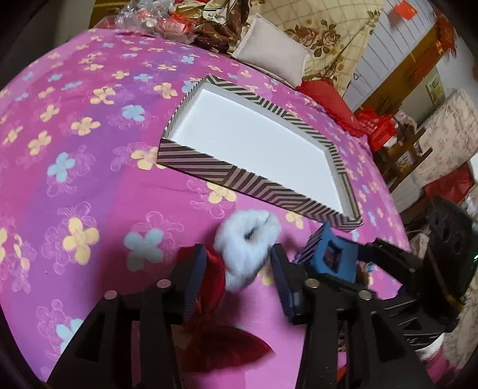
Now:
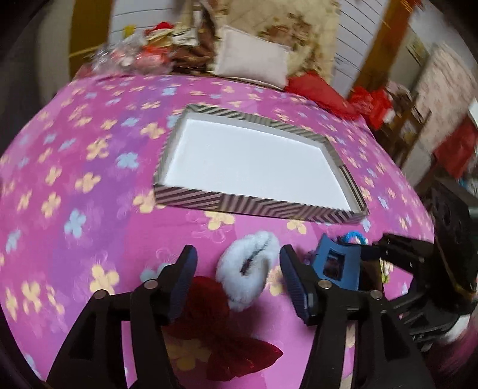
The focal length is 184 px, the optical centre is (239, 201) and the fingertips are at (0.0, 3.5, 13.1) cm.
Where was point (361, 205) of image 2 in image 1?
[355, 214]
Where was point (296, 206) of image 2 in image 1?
[300, 198]
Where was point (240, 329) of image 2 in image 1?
[226, 316]
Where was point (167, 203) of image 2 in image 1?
[168, 165]
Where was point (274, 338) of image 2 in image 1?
[261, 331]
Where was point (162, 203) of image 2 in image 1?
[163, 163]
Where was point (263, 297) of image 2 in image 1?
[254, 285]
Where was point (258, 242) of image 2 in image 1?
[260, 219]
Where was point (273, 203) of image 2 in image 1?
[279, 188]
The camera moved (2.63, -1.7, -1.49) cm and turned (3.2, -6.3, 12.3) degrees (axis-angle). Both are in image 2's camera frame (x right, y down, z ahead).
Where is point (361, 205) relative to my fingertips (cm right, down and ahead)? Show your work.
In image 1: (355, 214)
Lens distortion: significant, but it mostly cancels in the depth
Without the rotation = (355, 214) rotated by (-3.2, 6.3, -12.3) degrees = (387, 196)
Disparity in x = 387 − 361 = 26 px
Pixels from centre = 387 − 239 = 148 px
Depth = (focal length × move right − pixels from centre × move ahead) / disparity = (184 × 2.63 − 148 × (-1.49)) / 26 = (483.92 − (-220.52)) / 26 = 704.44 / 26 = 27.1 cm
Right of the camera ≈ 21.3 cm
Down from the camera ≈ 0.7 cm
From the fingertips = (right, down, depth) − fingertips = (21.3, 0.7, 27.1) − (0.0, 3.5, 13.1) = (21.3, -2.8, 14.0) cm
Between the fingers? no
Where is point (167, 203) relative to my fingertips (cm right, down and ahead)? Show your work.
In image 1: (168, 165)
Lens distortion: small
Without the rotation = (168, 165) rotated by (-3.2, 6.3, -12.3) degrees = (186, 190)
Disparity in x = 186 − 167 = 19 px
Pixels from centre = 186 − 239 = -53 px
Depth = (focal length × move right − pixels from centre × move ahead) / disparity = (184 × 2.63 − (-53) × (-1.49)) / 19 = (483.92 − 78.97) / 19 = 404.95 / 19 = 21.3 cm
Right of the camera ≈ -8.8 cm
Down from the camera ≈ 0.3 cm
From the fingertips = (right, down, depth) − fingertips = (-8.8, 0.3, 21.3) − (0.0, 3.5, 13.1) = (-8.8, -3.2, 8.2) cm
Between the fingers? no
